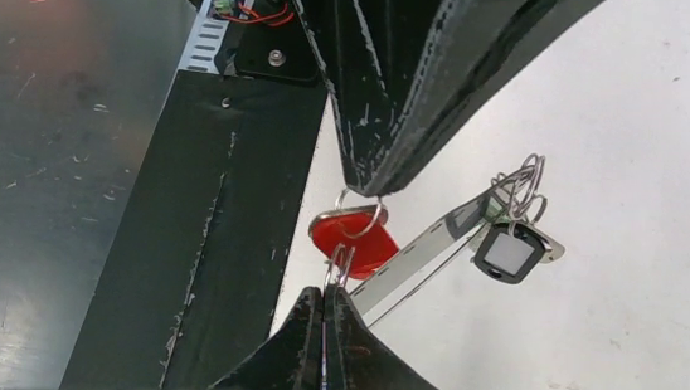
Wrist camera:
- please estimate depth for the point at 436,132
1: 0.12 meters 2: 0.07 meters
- 1: 0.12 meters
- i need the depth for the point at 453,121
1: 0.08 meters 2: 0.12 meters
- 2: 0.12 meters
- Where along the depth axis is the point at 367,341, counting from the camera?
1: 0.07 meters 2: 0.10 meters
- 2: 0.10 meters
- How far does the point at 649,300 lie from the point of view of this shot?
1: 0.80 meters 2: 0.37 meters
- 2: 0.37 meters
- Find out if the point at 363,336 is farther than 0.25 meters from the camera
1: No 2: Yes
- 1: No
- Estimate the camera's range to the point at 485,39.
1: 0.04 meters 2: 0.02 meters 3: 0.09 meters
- 3: 0.09 meters
